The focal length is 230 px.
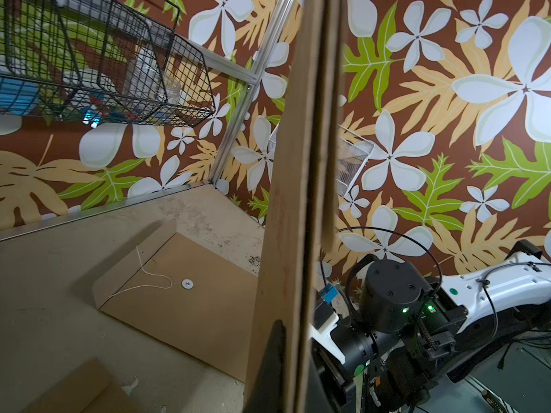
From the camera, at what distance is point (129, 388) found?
1.160 feet

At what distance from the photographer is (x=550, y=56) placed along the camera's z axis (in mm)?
474

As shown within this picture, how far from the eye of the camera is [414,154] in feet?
2.084

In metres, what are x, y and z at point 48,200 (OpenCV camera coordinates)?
(-0.457, -0.012, 0.495)

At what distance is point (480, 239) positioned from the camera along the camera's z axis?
613 millimetres

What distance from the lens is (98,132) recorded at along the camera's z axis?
0.494 metres

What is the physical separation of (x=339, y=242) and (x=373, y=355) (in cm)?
53.7

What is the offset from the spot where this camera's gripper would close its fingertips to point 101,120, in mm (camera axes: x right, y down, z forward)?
(-242, -159, 233)

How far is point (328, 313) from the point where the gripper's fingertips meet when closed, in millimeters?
152

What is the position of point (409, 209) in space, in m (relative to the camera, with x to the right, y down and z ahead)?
(0.407, 0.008, 0.675)

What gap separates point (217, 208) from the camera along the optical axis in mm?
798

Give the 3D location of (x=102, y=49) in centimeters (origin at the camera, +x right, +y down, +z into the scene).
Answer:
(-28.2, -24.1, 39.2)

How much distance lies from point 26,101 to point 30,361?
311mm

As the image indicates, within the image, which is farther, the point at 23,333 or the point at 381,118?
the point at 381,118

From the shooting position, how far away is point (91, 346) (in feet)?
1.214

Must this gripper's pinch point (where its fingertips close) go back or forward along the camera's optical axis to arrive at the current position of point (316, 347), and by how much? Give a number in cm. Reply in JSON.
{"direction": "forward", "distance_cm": 17.1}

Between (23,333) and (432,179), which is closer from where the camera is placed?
(23,333)

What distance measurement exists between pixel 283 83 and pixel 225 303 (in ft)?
2.106

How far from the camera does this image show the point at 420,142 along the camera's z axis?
62.1cm

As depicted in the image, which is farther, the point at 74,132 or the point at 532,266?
the point at 74,132

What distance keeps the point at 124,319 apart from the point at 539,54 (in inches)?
39.02

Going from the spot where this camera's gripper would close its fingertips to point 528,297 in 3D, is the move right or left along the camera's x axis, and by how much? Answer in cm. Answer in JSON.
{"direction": "right", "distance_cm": 37.3}

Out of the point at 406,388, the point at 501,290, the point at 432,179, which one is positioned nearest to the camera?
the point at 501,290

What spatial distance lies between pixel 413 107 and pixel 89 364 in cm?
83.7

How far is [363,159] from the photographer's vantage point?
69.9cm

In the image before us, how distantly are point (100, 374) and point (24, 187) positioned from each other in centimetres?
34.5

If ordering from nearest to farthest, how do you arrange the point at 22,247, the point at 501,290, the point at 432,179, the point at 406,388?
the point at 501,290, the point at 22,247, the point at 406,388, the point at 432,179
